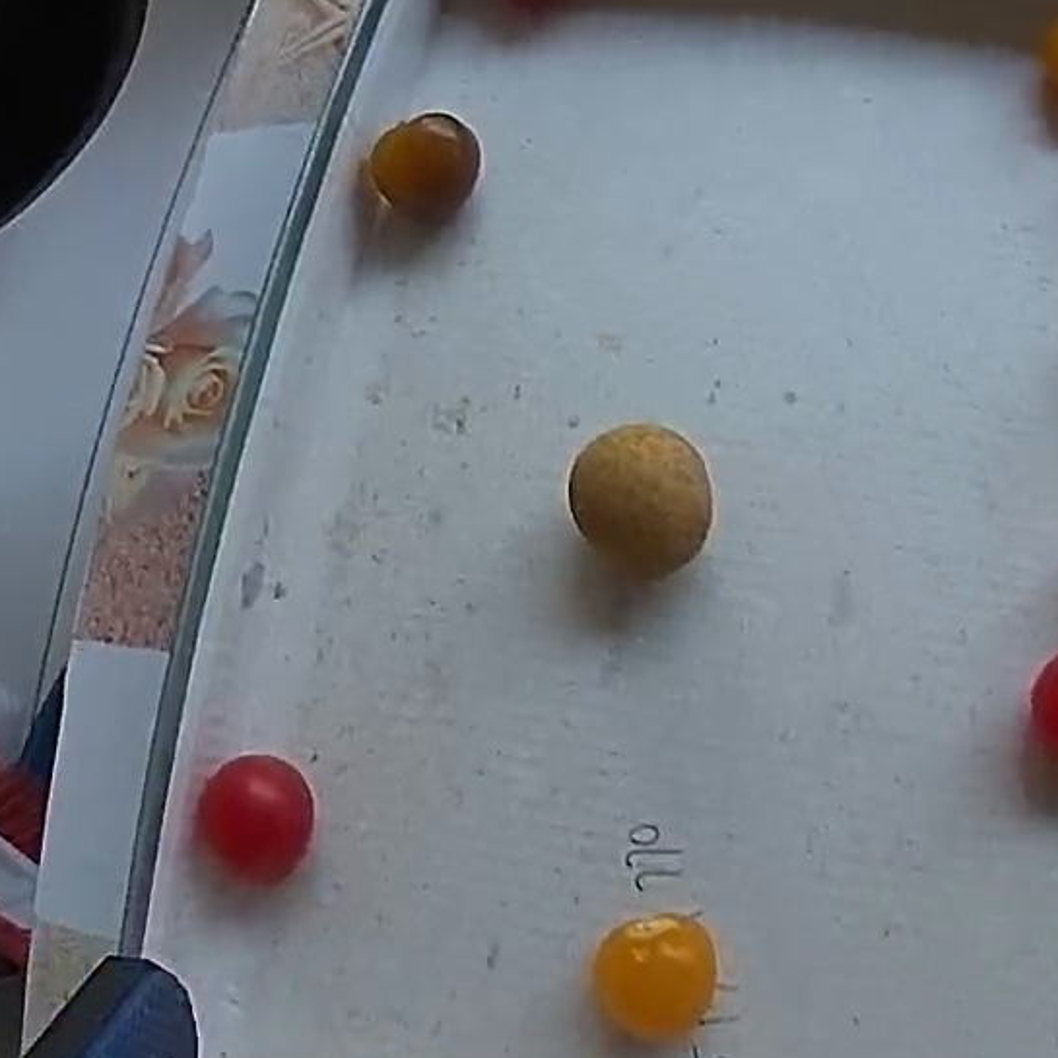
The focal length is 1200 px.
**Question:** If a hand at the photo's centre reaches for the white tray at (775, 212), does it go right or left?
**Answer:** Right.

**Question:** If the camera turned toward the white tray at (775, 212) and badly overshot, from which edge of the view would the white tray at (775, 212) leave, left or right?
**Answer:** Left.

